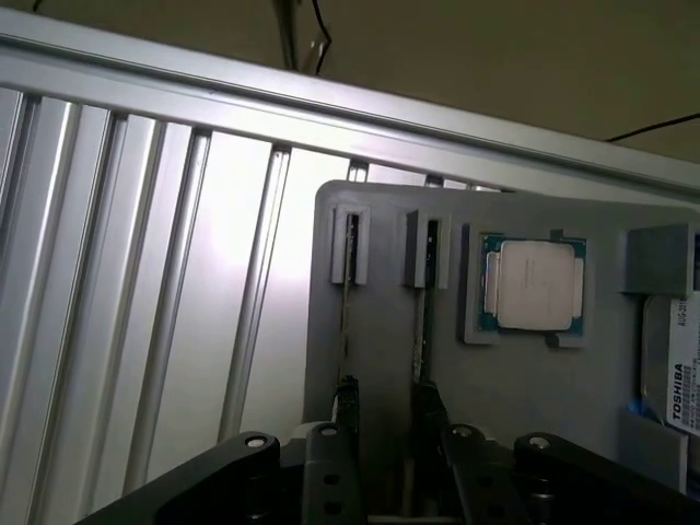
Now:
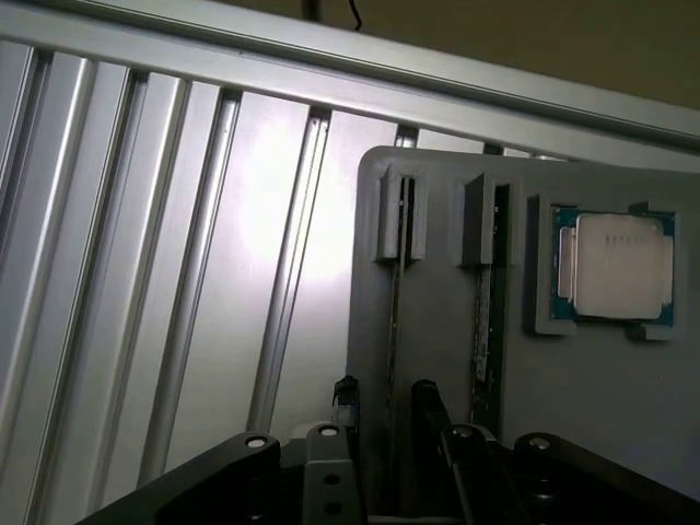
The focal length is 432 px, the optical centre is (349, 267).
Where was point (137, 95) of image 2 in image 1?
[117, 132]
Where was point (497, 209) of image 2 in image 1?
[430, 239]
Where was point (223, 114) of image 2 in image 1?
[196, 148]
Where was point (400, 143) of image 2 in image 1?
[353, 174]
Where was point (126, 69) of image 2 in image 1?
[107, 112]
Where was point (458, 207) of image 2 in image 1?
[401, 233]
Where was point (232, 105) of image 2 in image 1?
[203, 140]
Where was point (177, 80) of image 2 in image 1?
[154, 121]
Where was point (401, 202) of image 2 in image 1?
[347, 236]
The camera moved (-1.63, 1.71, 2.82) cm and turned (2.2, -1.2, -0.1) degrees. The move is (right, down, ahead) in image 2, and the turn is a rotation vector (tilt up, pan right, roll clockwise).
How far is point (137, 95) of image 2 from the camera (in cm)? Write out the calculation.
In image 1: (117, 132)
Lens distortion: small
Without the rotation = (117, 132) rotated by (-2.2, 1.2, 0.1) degrees = (131, 151)
Parallax in y = 151 − 95 = 56 px
Pixels from centre = 151 − 267 = -116 px
Depth = (focal length × move down − pixels from centre × move ahead) ÷ parallax = (432 × 1.71 − (-116) × 2.82) ÷ 56 = (738.72 − (-327.12)) ÷ 56 = 1065.84 ÷ 56 = 19.0 cm
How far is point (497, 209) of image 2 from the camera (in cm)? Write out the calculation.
In image 1: (430, 239)
Lens distortion: small
Without the rotation = (430, 239) rotated by (-2.2, 1.2, 0.1) degrees = (439, 256)
Parallax in x = 439 − 497 = -58 px
Pixels from centre = 439 − 349 = 90 px
Depth = (focal length × move right − pixels from centre × move ahead) ÷ parallax = (432 × (-1.63) − 90 × 2.82) ÷ (-58) = (-704.16 − 253.8) ÷ (-58) = -957.96 ÷ (-58) = 16.5 cm
